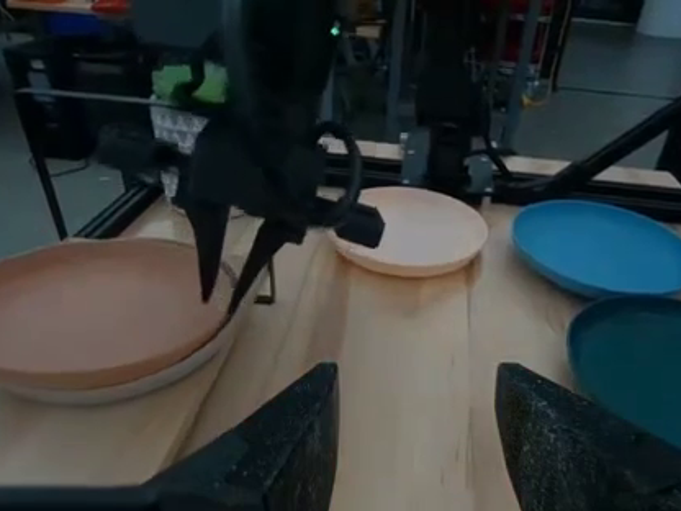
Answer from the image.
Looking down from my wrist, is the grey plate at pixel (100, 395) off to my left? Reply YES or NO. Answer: YES
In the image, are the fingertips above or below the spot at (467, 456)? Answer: In the image, the fingertips are above the spot at (467, 456).
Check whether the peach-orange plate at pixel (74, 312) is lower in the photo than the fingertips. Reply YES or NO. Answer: NO.
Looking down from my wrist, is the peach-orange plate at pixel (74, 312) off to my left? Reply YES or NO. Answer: YES
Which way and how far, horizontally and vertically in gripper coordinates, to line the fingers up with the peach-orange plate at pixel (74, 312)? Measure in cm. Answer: The gripper should go 24.6 cm left and 9.2 cm down.
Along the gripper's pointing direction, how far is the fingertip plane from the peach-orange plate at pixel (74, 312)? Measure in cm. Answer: Estimated 28.2 cm.
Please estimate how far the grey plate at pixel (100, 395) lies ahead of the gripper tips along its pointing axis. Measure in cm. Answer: About 18.1 cm, forward only.
